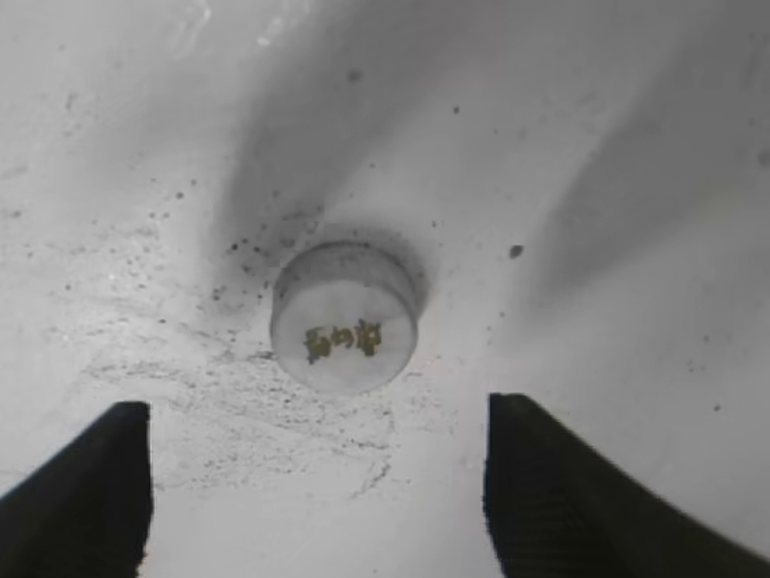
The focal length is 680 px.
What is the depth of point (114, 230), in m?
0.14
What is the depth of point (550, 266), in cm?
13.1
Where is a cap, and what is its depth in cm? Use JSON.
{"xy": [344, 316], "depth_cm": 12.8}
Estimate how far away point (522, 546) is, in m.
0.10
